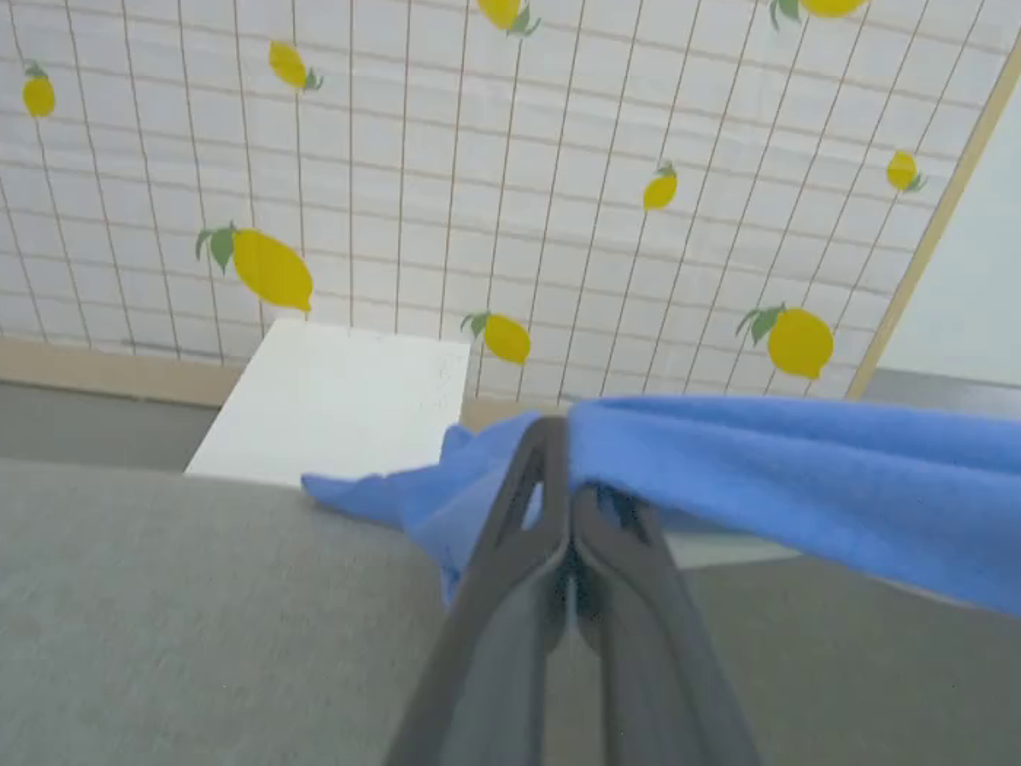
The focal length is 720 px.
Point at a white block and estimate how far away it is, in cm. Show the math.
Pixel: (333, 400)
Edge pixels: (231, 393), (451, 425)
Apparent span = sqrt((451 - 231)^2 + (425 - 393)^2) = 222 px
Real span ≈ 21.6 cm
Depth = focal length * real span / apparent span = 720 * 21.6 / 222 = 70.1 cm
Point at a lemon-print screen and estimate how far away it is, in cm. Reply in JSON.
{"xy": [340, 110], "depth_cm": 67.2}
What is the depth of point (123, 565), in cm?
28.3
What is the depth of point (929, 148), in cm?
69.4
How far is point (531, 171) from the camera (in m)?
0.708
